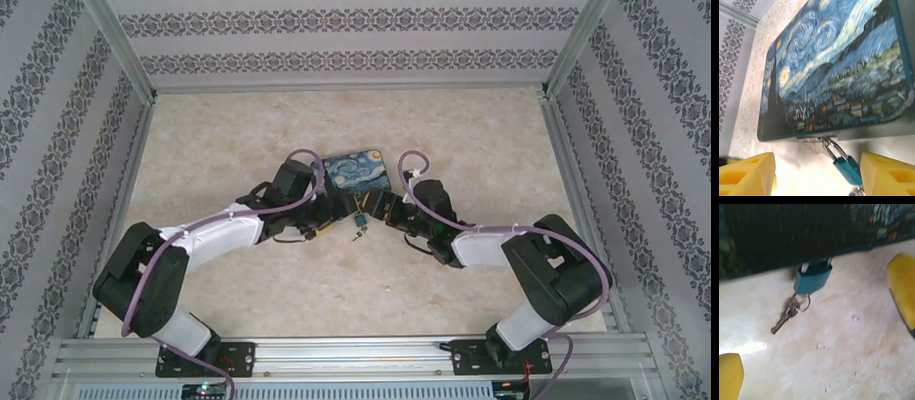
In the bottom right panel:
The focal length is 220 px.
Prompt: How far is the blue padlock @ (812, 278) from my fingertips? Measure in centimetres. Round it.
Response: 7

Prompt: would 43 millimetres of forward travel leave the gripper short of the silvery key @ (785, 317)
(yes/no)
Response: yes

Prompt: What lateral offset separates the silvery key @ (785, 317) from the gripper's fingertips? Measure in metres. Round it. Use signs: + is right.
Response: -0.04

